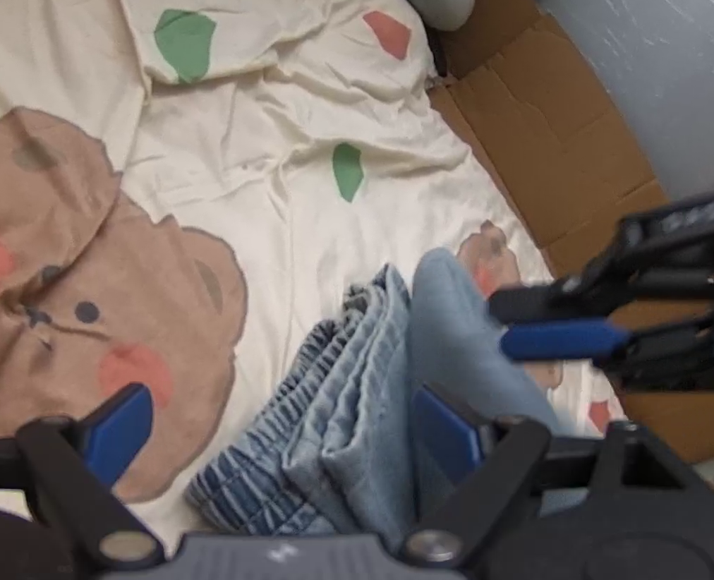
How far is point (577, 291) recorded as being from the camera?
0.641 ft

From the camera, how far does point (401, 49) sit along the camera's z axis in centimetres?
55.1

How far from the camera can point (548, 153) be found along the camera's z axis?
2.479 feet

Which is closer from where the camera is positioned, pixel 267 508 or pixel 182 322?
pixel 267 508

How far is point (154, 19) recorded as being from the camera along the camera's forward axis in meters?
0.32

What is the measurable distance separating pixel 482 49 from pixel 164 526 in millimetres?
794

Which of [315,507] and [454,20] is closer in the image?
[315,507]

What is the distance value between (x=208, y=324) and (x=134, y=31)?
0.664 feet

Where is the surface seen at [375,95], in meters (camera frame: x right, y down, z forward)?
(0.023, -0.200, 0.517)

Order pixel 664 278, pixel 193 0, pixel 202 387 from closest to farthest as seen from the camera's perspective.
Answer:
pixel 664 278 < pixel 202 387 < pixel 193 0

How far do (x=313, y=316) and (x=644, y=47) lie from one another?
691mm

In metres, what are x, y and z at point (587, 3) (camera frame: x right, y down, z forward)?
(0.379, -0.438, 0.678)

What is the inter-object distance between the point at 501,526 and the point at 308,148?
352mm

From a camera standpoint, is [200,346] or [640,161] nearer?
[200,346]

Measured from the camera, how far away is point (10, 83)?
0.23 meters

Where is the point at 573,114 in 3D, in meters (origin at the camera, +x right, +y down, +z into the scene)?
(0.336, -0.259, 0.718)

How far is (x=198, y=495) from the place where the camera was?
20.1 cm

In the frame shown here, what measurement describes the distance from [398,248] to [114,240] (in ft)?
0.83

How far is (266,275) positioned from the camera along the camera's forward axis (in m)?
0.32

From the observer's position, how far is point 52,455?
0.08m

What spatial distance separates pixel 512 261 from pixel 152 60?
1.510ft

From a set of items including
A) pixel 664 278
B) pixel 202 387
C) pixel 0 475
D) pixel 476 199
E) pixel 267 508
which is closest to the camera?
pixel 0 475

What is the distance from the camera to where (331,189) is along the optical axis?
40.9 cm
